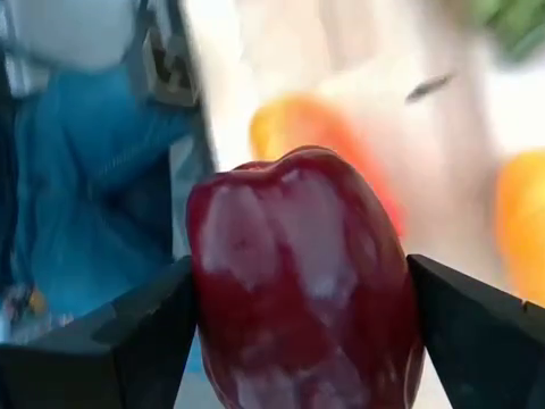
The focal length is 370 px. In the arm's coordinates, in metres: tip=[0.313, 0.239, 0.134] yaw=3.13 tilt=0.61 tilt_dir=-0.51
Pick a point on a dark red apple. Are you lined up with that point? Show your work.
Dark red apple: pixel (298, 284)
Going straight down, the gripper lands at: (301, 268)
Gap right in the picture ≈ 0.012 m
Gap up in the picture ≈ 0.003 m
Picture right, in the arm's axes = (cos(yaw), sin(yaw)) = (cos(3.13), sin(3.13)) = (-1.000, 0.012)
Picture up, in the arm's axes = (-sin(yaw), cos(yaw)) = (-0.012, -1.000)
Move = gap right × picture right + gap up × picture up = 0.012 × (-1.000, 0.012) + 0.003 × (-0.012, -1.000) = (-0.012, -0.003) m
New position = tip + move = (0.313, 0.239) + (-0.012, -0.003) = (0.301, 0.236) m
Distance to move = √((-0.012)² + (-0.003)²) = 0.012 m
Lined up (within 0.02 m)? 0.012 < 0.02, so yes
